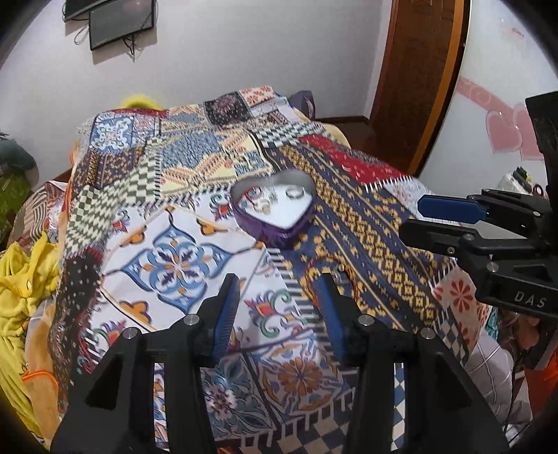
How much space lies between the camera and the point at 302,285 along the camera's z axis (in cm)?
19.8

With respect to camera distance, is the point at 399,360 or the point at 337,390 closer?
the point at 399,360

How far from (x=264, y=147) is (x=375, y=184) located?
0.642 feet

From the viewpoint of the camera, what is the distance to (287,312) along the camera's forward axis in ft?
0.590

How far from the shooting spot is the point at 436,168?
0.941 meters

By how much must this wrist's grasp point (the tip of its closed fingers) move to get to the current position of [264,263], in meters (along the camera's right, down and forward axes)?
(-0.015, 0.004, 0.086)

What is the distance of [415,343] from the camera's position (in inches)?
2.39

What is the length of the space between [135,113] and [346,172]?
66.1 centimetres

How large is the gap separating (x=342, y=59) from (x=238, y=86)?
0.954 m

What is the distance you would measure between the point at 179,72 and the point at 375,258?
143.1cm

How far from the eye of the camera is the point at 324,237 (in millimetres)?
233

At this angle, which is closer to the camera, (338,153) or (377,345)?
(377,345)

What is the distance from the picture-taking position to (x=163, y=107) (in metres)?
1.082

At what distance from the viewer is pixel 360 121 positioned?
200.9cm

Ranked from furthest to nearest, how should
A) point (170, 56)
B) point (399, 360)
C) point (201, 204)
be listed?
1. point (170, 56)
2. point (201, 204)
3. point (399, 360)

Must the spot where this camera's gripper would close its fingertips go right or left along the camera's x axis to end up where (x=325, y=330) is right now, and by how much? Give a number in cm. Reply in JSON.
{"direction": "right", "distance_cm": 3.9}

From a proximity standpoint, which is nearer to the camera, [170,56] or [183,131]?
[183,131]

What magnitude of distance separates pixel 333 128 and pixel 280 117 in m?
0.186

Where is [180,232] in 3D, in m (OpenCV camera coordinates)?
(-0.114, 0.009, 0.229)

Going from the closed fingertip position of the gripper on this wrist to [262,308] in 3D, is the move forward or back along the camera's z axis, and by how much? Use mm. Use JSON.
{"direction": "forward", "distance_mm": 52}

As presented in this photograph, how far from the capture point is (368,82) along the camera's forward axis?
5.460 ft

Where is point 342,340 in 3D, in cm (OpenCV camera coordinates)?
(2.4, 4.4, 7.1)

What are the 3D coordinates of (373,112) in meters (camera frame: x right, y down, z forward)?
(0.967, -1.157, 1.838)

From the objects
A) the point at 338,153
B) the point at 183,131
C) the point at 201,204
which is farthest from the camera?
the point at 183,131

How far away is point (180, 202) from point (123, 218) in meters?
0.081

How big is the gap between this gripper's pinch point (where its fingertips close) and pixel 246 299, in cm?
7.2

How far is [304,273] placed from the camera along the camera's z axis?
207mm
